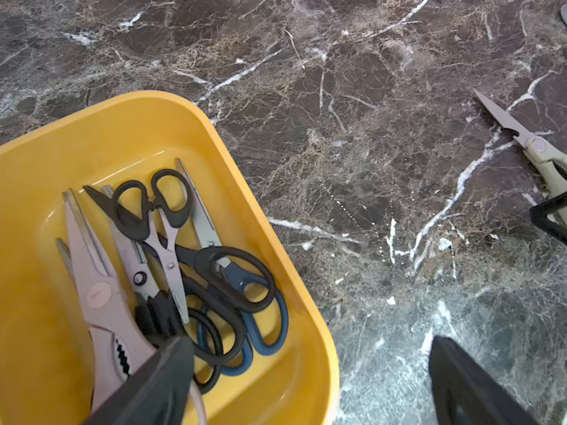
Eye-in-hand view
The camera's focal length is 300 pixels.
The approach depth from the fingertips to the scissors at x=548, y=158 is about 22.1 cm.
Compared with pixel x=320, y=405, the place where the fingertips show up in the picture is higher.
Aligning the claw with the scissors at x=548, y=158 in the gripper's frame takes 24.3 cm to the right and 3.0 cm down.
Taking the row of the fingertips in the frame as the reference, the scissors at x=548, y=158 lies above it.
